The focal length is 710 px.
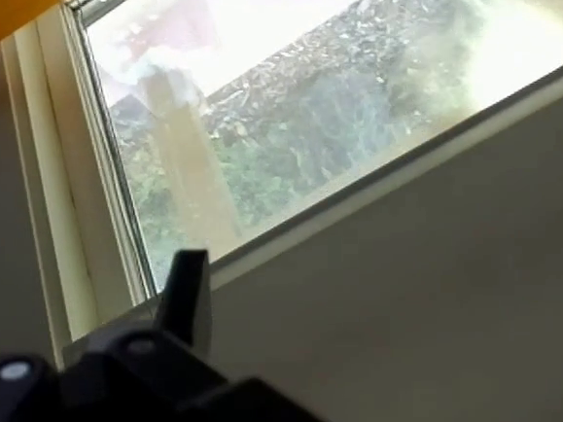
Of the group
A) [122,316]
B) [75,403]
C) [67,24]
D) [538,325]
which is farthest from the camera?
[67,24]

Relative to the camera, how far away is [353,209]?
1.698ft

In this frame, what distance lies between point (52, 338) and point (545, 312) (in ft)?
1.238

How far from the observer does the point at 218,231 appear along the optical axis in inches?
26.40

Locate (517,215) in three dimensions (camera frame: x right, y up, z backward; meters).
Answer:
(0.154, -0.003, -0.468)

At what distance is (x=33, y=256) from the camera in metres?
0.626

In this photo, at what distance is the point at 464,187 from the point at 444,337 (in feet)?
0.343

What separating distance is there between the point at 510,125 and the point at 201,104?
15.10 inches

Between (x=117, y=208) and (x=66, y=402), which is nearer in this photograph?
(x=66, y=402)

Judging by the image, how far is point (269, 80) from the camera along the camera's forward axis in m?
0.763

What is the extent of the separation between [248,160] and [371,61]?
0.161m

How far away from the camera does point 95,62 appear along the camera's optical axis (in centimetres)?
87.3

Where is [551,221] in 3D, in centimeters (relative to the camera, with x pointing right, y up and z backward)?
(17.2, -0.6, -45.8)

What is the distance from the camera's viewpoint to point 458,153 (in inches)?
19.73

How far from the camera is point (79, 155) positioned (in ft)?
2.423

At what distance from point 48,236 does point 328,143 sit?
0.272 m

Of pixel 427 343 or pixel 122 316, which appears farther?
pixel 122 316

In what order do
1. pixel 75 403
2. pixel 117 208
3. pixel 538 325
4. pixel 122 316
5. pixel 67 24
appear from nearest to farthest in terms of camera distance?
pixel 75 403
pixel 538 325
pixel 122 316
pixel 117 208
pixel 67 24

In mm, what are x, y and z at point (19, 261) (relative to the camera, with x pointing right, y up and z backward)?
(-232, -44, -630)

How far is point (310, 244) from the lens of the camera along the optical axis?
1.710ft

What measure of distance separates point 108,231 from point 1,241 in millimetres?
96

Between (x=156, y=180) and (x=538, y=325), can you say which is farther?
(x=156, y=180)

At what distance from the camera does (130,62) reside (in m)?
0.869
